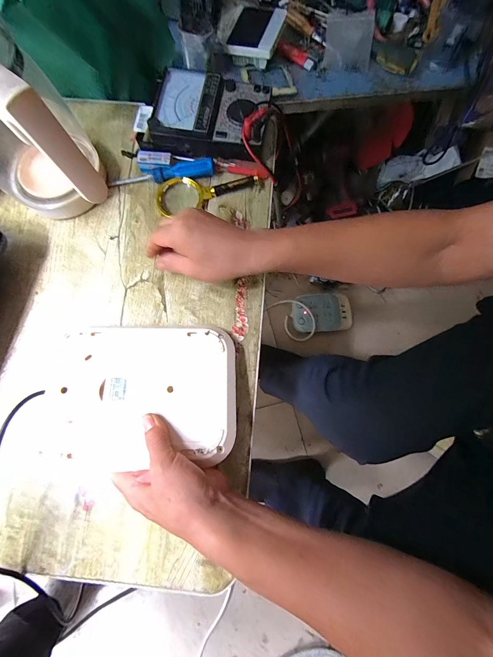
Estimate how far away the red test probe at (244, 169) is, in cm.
41.6
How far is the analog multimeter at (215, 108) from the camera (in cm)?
42.2
